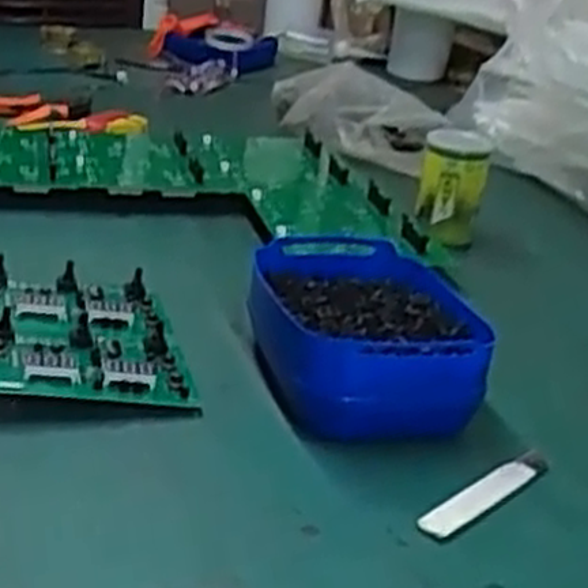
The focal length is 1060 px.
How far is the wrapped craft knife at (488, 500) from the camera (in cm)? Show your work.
Edges: (424, 534), (541, 459)
Physical size across the line of sight ≈ 9.3 cm
Size in pixels = √((541 − 424)² + (534 − 459)²) = 139 px
Distance from the camera = focal length × physical size ÷ size in pixels = 1060 × 9.3 ÷ 139 = 70.9 cm
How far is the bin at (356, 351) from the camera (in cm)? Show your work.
Edges: (252, 337), (494, 337)
Physical size across the line of sight ≈ 19.0 cm
Size in pixels = 494 − 252 = 242 px
Distance from the camera = focal length × physical size ÷ size in pixels = 1060 × 19.0 ÷ 242 = 83.2 cm
